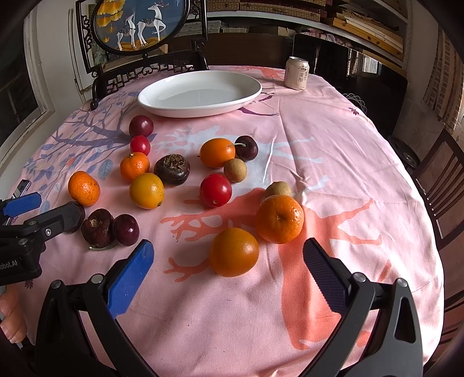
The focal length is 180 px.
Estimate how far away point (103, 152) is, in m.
0.238
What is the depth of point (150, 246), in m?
0.105
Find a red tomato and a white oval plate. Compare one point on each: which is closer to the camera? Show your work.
Red tomato: pixel (215, 187), depth ≈ 16.1 cm
White oval plate: pixel (199, 93), depth ≈ 35.7 cm
Compare the depths: 16.1 < 35.7
Answer: red tomato
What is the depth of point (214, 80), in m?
0.397
